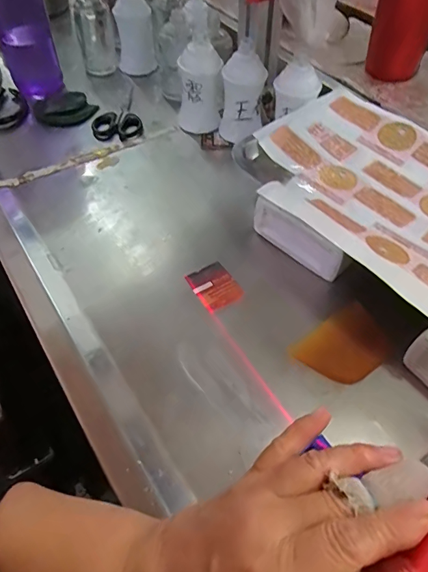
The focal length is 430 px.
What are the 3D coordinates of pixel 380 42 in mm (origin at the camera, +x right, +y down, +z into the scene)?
(230, -334, 576)

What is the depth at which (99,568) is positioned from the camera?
218mm

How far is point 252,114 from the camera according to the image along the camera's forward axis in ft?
1.73

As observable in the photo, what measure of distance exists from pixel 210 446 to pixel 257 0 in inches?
18.92

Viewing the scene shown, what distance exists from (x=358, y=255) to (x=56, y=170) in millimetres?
359

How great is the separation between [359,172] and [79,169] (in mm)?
322

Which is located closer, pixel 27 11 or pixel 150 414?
pixel 150 414

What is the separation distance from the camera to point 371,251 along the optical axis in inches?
14.02

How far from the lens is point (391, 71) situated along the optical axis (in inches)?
23.43

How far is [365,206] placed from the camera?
1.355 feet

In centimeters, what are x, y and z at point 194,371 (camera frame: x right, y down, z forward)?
(-1.6, 6.9, 35.0)

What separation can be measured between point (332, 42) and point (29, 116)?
472mm

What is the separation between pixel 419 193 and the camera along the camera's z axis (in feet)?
1.41

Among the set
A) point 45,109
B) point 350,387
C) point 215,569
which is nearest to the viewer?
point 215,569

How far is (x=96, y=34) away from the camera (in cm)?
63.1

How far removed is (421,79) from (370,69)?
73 mm

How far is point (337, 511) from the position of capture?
0.660 ft

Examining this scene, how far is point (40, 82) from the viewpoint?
1.846 ft

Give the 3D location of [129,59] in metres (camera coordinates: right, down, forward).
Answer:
(-0.128, -0.345, 0.645)

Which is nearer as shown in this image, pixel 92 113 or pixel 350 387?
pixel 350 387

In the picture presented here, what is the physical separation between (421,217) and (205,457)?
295mm

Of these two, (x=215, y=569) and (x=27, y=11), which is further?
(x=27, y=11)

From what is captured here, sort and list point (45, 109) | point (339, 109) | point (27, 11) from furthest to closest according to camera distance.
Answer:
point (27, 11), point (45, 109), point (339, 109)
